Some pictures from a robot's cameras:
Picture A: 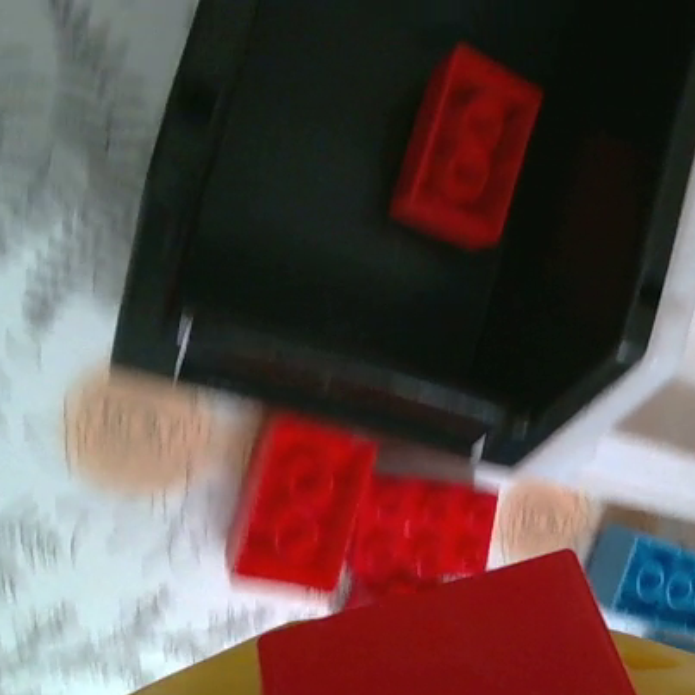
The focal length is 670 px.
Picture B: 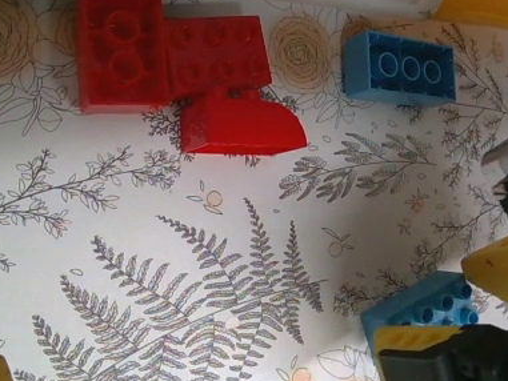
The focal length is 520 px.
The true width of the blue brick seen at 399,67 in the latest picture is 3.5 cm.
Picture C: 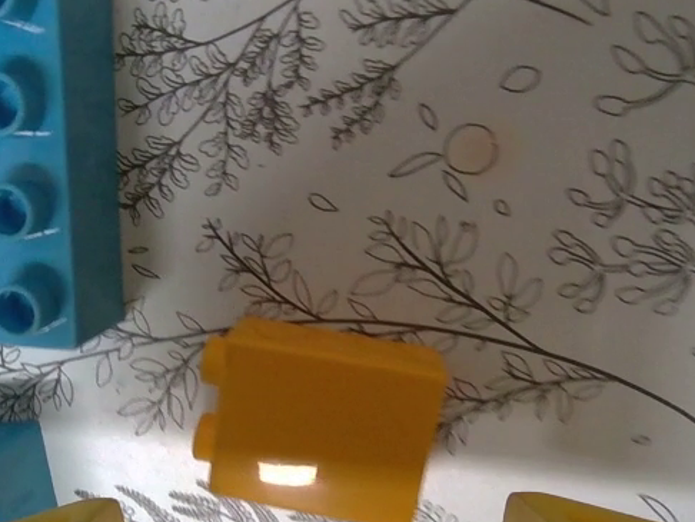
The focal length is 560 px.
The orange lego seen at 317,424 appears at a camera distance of 9.7 cm.
